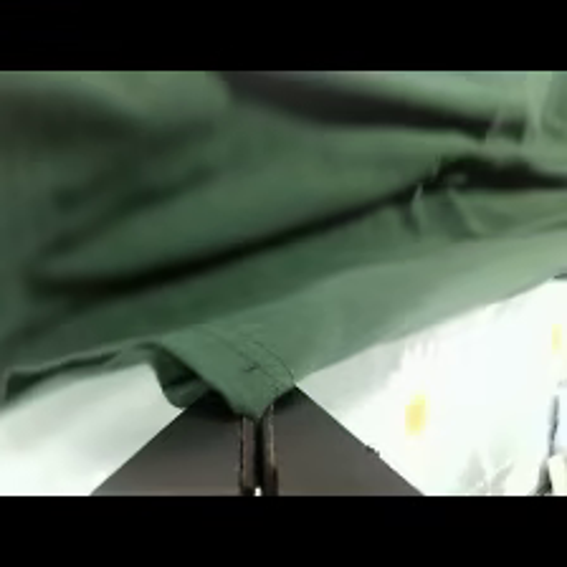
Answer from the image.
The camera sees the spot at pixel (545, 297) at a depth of 66.9 centimetres.
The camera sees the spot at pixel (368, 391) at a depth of 44.3 centimetres.
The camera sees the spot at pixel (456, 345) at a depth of 53.4 centimetres.
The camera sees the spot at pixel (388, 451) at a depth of 47.3 centimetres.
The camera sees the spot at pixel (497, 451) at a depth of 62.5 centimetres.
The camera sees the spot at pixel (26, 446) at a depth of 26.1 centimetres.
